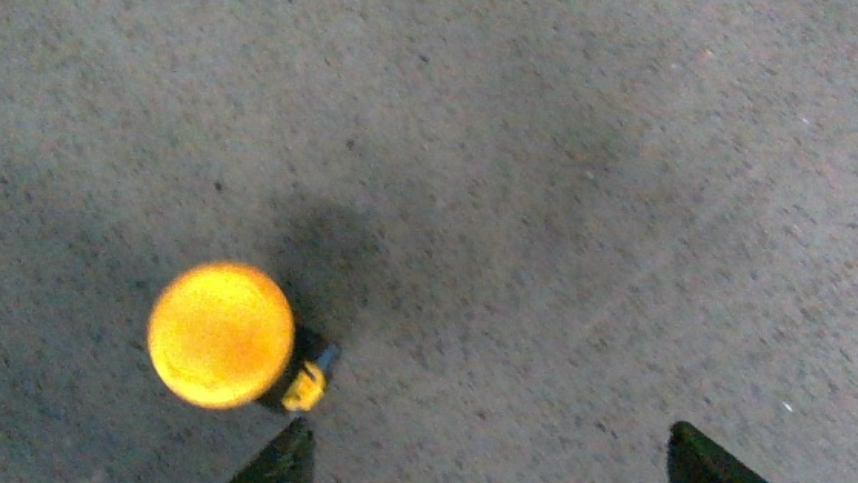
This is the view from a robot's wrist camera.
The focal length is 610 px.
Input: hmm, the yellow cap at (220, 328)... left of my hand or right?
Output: Left.
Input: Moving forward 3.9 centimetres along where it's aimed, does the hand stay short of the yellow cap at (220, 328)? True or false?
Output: True.
